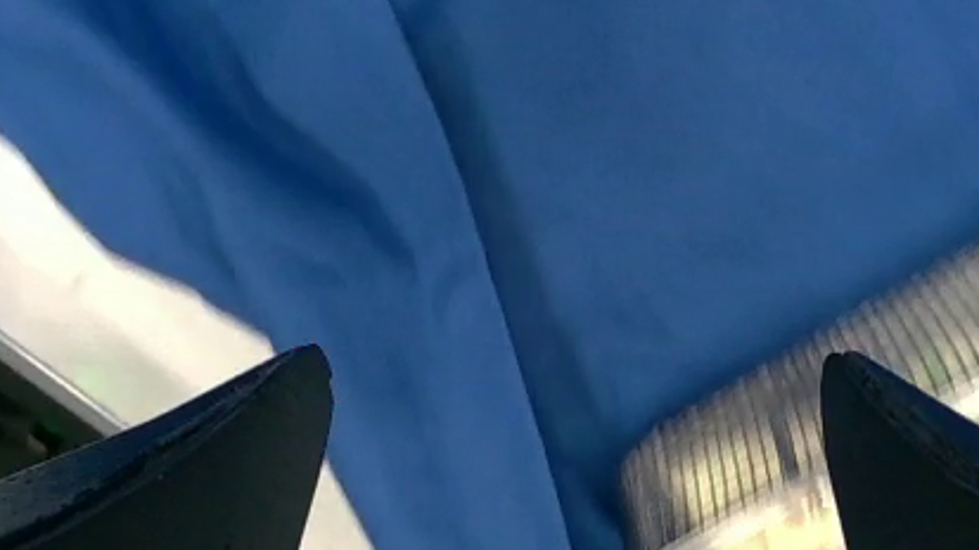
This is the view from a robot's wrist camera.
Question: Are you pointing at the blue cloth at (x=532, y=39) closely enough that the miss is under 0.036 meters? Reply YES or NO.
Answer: NO.

